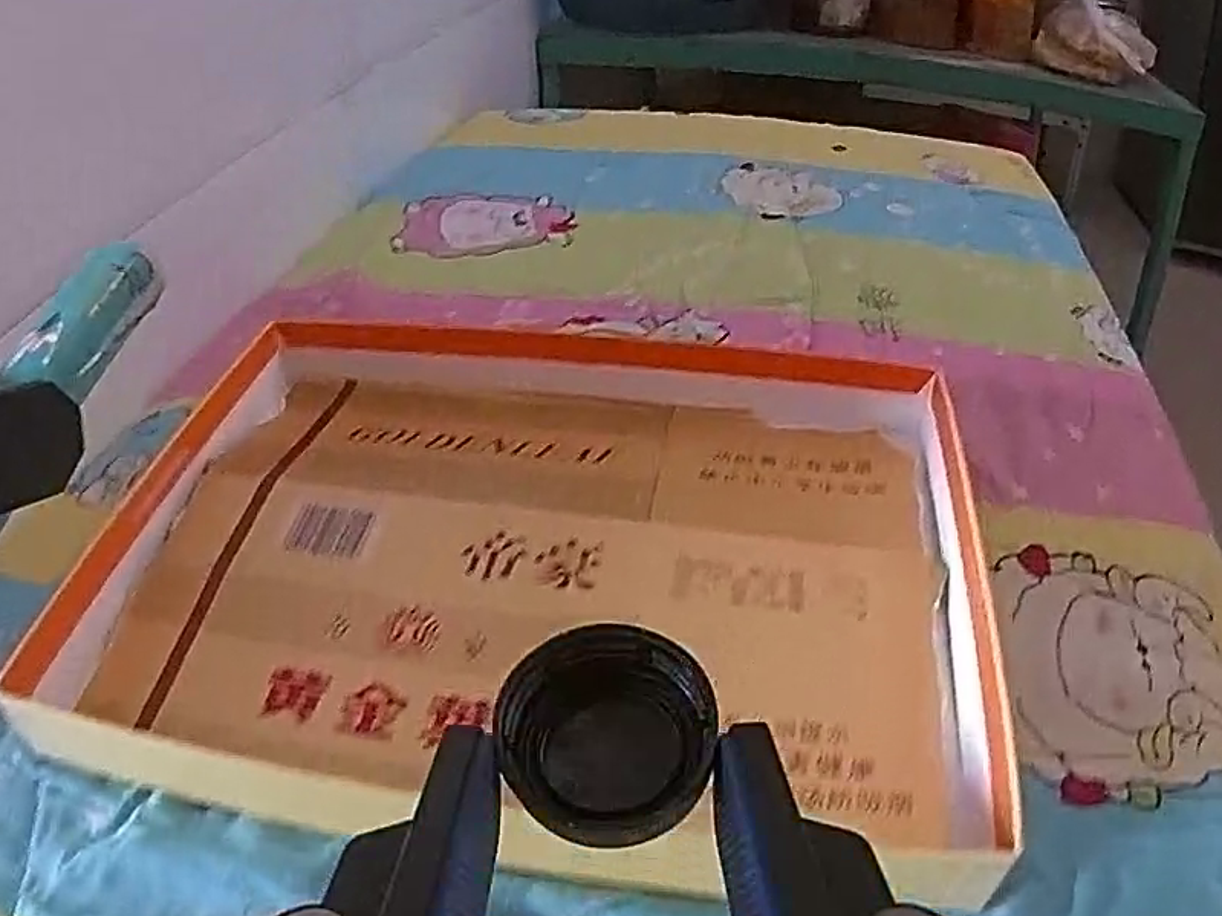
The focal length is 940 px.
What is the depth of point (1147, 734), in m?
0.27
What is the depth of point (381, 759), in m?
0.27
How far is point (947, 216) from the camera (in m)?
0.60
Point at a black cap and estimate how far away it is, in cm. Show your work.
Pixel: (607, 734)
Endpoints: (587, 627), (631, 846)
Apparent size = √((631 - 587)² + (846 - 627)²) = 223 px
Real size ≈ 3.1 cm
Distance from the camera = focal length × real size / apparent size = 940 × 3.1 / 223 = 13.1 cm
